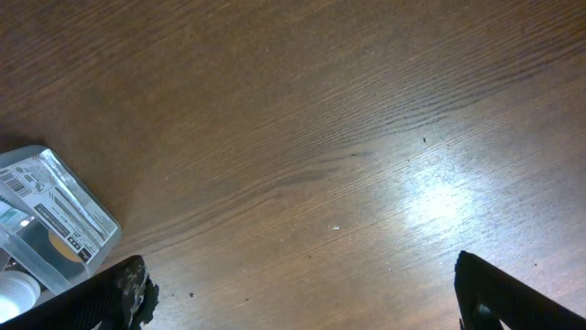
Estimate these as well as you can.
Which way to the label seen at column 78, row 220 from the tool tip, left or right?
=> Left.
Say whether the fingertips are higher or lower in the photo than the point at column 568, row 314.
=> Higher.
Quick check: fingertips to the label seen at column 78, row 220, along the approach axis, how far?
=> 129 mm.
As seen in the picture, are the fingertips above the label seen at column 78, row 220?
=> No.
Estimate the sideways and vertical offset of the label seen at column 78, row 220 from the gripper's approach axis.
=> 176 mm left / 73 mm down.
